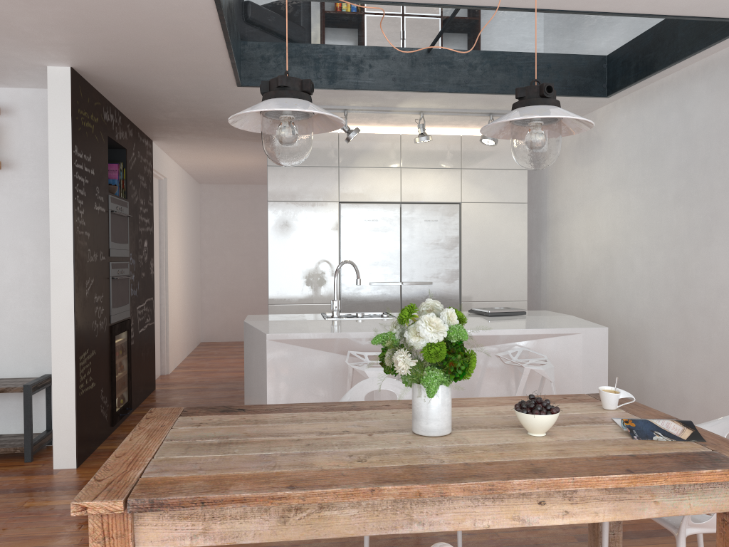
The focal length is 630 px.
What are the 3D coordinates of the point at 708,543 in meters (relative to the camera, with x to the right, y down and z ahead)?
(1.58, 1.24, 2.89)

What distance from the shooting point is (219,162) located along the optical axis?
7798 mm

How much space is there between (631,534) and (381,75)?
322 cm

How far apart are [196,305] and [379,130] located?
494 cm

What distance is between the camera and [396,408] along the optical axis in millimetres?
2428

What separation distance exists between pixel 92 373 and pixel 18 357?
596 millimetres

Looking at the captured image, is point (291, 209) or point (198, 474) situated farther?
point (291, 209)

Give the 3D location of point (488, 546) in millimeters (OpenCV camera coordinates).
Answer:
(564, 1241, 2869)

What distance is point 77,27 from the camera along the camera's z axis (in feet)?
10.7

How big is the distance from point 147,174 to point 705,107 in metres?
4.72

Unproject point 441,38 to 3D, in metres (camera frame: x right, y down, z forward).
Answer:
(0.53, -1.60, 4.30)

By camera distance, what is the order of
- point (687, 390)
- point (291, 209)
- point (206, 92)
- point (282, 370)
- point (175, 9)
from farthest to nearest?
point (291, 209)
point (206, 92)
point (687, 390)
point (282, 370)
point (175, 9)

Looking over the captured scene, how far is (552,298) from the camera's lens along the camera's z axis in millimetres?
5968

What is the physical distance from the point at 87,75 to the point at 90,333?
1.70 meters

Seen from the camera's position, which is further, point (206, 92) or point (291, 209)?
point (291, 209)

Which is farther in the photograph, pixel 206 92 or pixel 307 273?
pixel 307 273

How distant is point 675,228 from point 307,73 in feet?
8.73

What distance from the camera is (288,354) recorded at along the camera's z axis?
375 cm

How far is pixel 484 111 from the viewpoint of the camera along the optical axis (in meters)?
5.09

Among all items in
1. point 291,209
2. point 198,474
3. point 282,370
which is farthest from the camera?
point 291,209

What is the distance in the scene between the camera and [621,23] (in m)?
4.04

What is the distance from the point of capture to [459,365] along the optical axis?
2.01 meters

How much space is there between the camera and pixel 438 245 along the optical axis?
580cm
